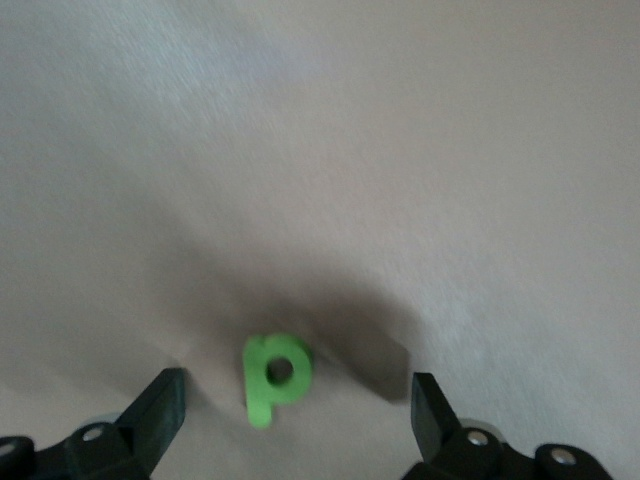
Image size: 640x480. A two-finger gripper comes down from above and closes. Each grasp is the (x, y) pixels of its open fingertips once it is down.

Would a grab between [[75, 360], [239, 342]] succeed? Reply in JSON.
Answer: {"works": false, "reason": "misses"}

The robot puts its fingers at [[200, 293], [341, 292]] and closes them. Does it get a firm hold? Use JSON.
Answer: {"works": false, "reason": "misses"}

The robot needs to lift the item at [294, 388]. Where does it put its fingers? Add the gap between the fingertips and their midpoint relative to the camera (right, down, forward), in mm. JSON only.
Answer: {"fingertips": [[217, 383], [342, 368]], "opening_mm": 48, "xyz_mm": [-16, 51, 149]}

